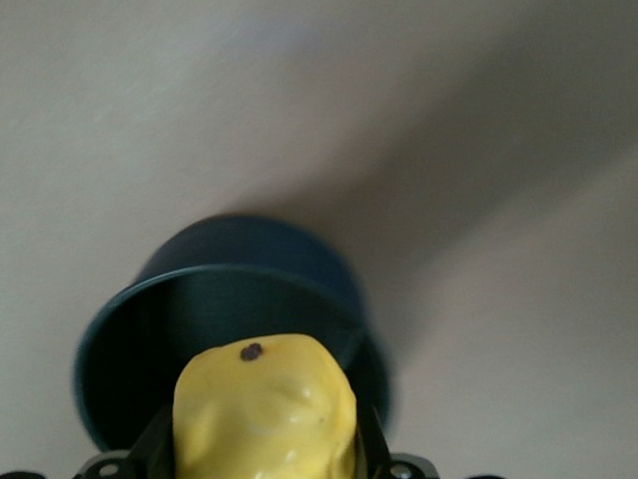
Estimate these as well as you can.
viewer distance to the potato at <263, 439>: 13.3 cm
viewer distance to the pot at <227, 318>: 30.8 cm
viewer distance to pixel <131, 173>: 27.0 cm
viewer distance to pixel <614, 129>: 26.4 cm
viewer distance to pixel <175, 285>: 29.8 cm
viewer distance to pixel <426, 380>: 32.8 cm
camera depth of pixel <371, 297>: 30.3 cm
